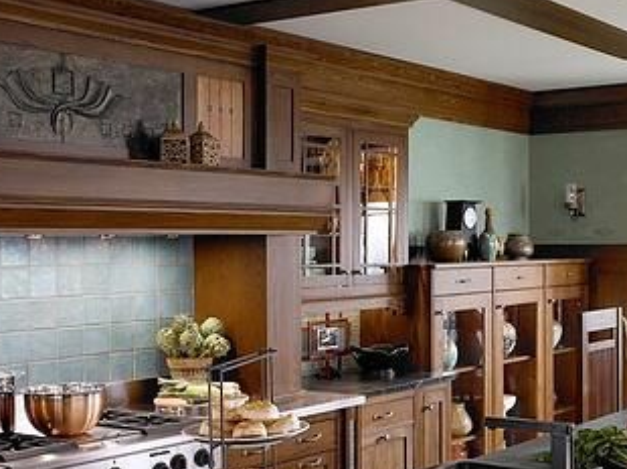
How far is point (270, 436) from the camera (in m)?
2.56
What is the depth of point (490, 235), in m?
6.56
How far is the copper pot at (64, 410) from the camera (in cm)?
405.1
